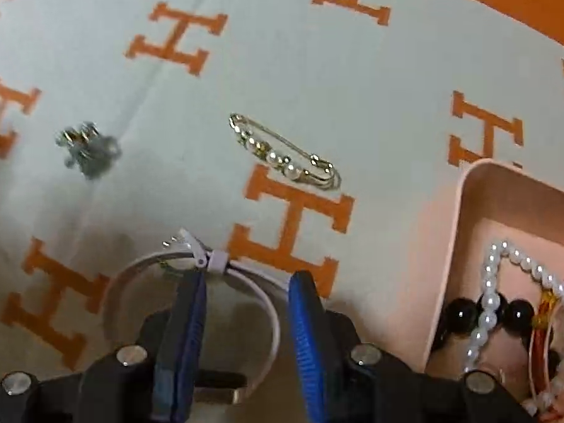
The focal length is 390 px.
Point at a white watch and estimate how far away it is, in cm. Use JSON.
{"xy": [227, 271], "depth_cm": 15.0}
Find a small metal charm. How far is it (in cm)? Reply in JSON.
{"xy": [85, 145], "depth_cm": 16.5}
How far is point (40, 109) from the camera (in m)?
0.186
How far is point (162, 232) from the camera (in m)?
0.160
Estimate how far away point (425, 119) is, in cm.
17.3
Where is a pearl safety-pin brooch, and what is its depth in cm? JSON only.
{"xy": [287, 154], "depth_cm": 17.0}
